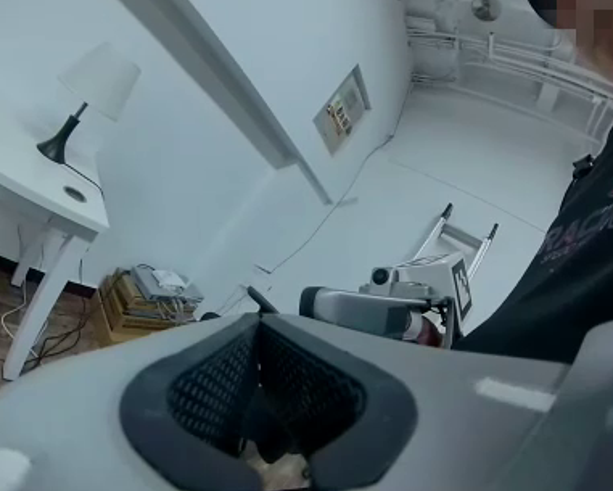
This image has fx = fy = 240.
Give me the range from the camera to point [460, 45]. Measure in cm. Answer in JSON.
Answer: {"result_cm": 148}
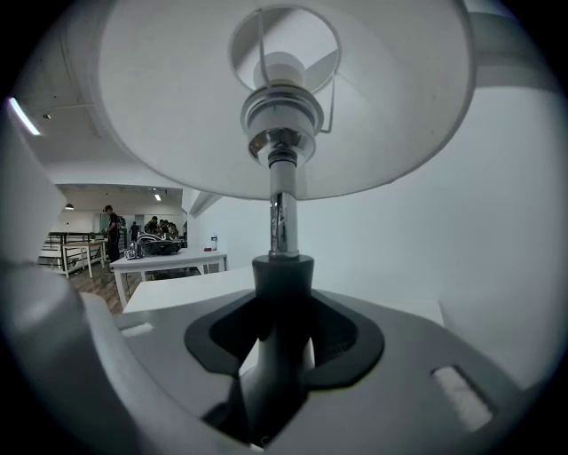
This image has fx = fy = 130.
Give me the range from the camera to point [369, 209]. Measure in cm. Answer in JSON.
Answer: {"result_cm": 33}
